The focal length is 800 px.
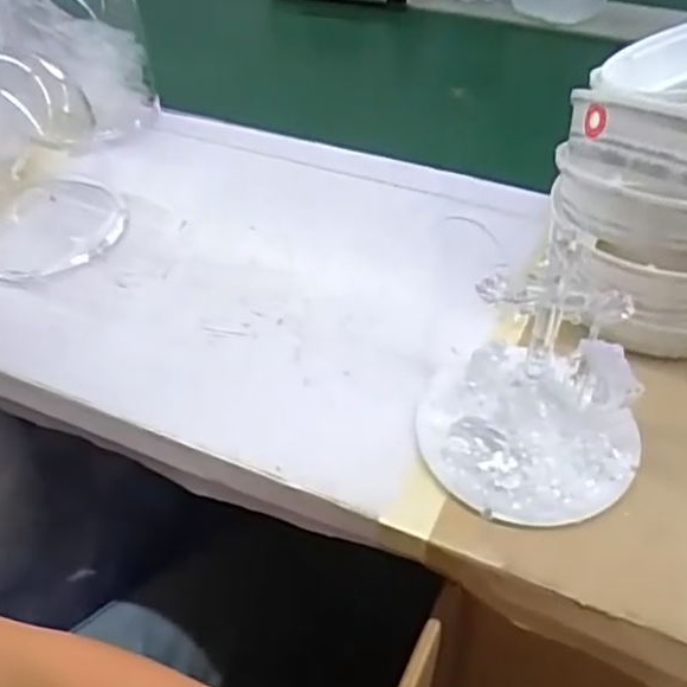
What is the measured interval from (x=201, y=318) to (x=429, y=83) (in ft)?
1.762

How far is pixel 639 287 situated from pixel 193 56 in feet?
2.780

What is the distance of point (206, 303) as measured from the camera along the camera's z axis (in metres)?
0.607

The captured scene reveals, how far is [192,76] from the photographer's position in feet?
3.803

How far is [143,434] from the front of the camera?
1.706 feet

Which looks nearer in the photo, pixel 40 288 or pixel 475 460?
pixel 475 460

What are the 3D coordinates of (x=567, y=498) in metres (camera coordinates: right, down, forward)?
(0.128, 0.088, 0.464)

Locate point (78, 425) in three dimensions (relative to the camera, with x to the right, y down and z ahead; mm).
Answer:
(-180, 56, 539)

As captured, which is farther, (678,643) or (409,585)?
(409,585)

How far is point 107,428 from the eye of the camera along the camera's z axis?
1.741ft

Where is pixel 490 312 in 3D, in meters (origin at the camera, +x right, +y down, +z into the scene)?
(0.101, -0.022, 0.554)

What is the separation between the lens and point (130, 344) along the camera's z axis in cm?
61.0

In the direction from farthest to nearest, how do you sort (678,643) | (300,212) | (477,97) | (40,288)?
(477,97), (300,212), (40,288), (678,643)

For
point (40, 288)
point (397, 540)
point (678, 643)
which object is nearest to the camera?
point (678, 643)

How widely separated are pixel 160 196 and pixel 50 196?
9.8 centimetres

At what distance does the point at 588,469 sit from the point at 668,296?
0.116 metres

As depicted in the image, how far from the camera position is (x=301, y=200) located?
0.701 metres

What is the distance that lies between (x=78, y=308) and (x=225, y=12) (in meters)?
0.604

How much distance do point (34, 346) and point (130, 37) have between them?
30.3cm

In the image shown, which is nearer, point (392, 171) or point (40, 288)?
point (40, 288)

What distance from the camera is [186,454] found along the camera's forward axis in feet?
1.677

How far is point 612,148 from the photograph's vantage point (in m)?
0.467

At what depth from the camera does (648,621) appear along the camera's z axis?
425mm
